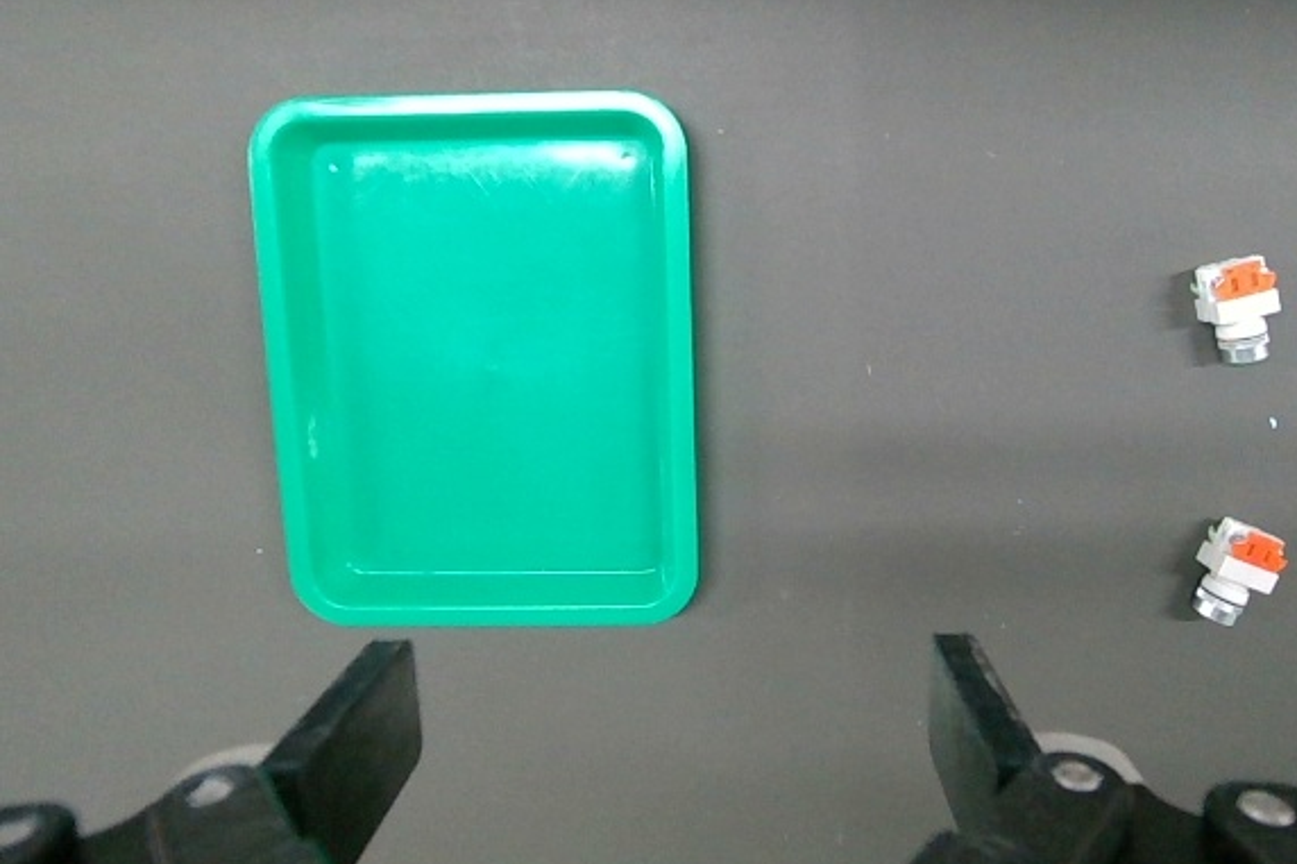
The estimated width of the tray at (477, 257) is 26.3 cm.
